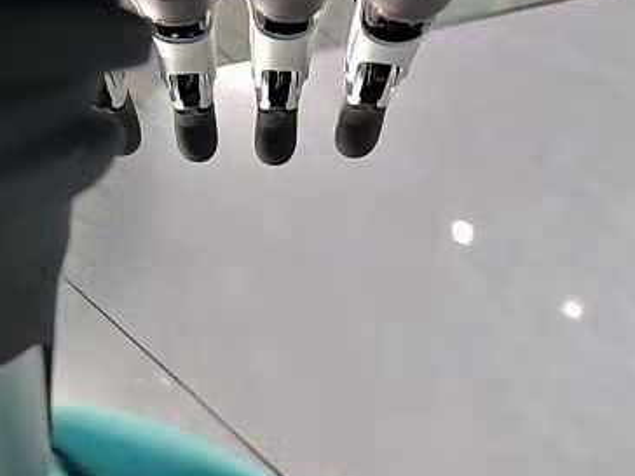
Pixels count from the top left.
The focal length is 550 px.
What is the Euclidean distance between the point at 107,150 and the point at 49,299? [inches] 0.8 inches
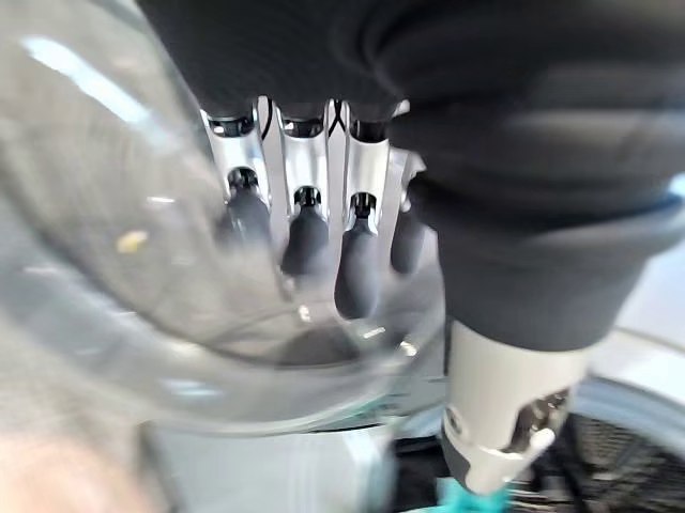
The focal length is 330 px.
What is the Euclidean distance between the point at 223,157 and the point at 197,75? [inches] 2.0 inches
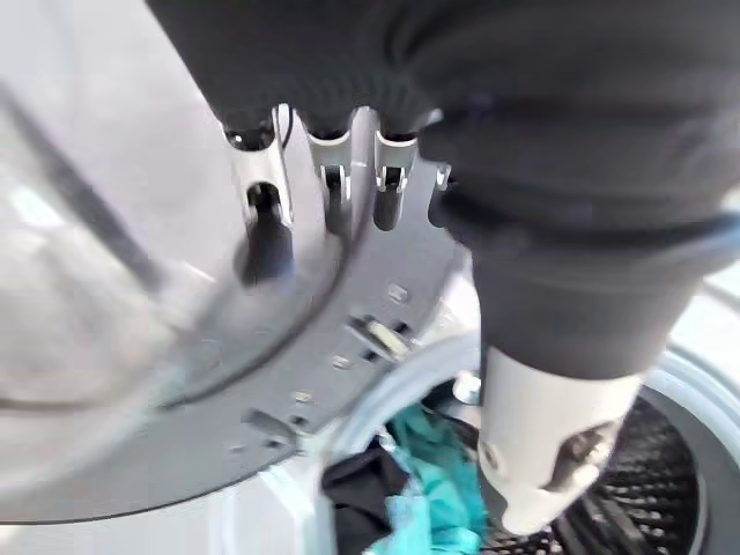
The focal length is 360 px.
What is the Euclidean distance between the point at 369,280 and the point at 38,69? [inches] 8.3 inches
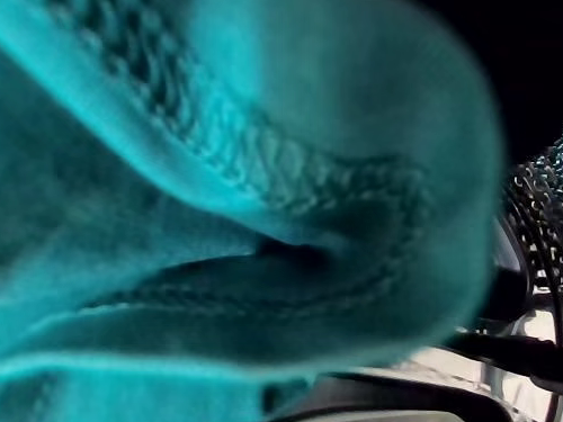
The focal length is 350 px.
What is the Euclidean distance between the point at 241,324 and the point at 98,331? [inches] 1.0 inches
